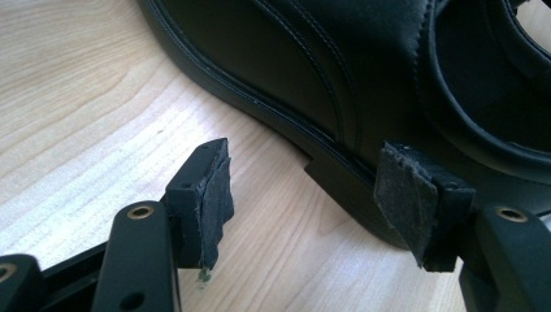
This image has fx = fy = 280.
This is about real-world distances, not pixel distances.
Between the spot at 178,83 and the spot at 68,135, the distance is 5.7cm.
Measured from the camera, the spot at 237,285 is 12.5cm away.
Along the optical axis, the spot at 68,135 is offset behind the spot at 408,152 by 3.8cm.
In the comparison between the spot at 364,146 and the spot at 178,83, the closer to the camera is the spot at 364,146.
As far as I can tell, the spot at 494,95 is 14.2cm from the camera.
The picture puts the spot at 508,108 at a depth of 13.8cm.
